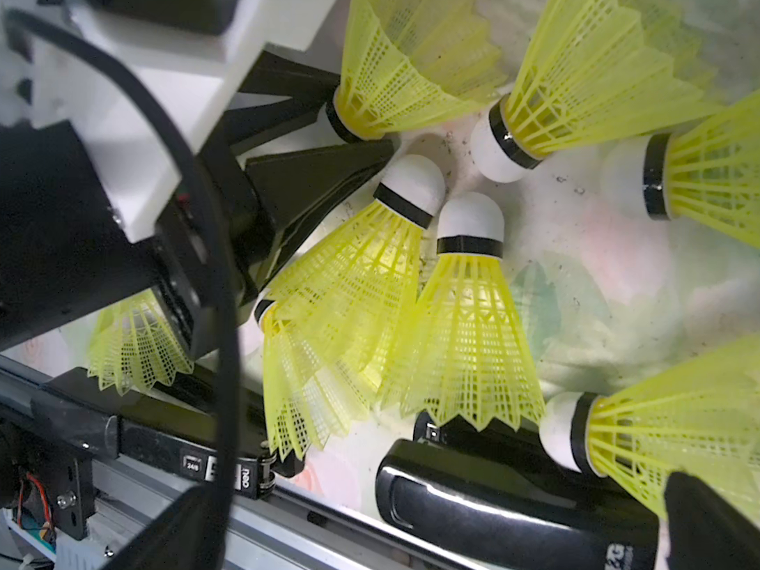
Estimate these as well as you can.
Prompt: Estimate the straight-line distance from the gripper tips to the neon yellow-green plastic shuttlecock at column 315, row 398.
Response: Approx. 11.4 cm

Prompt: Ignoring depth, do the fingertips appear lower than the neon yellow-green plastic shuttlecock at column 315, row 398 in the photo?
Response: Yes

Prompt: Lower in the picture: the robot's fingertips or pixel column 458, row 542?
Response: Pixel column 458, row 542

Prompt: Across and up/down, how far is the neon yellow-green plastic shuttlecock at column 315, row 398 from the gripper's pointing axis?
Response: Left by 4.9 cm, down by 5.9 cm

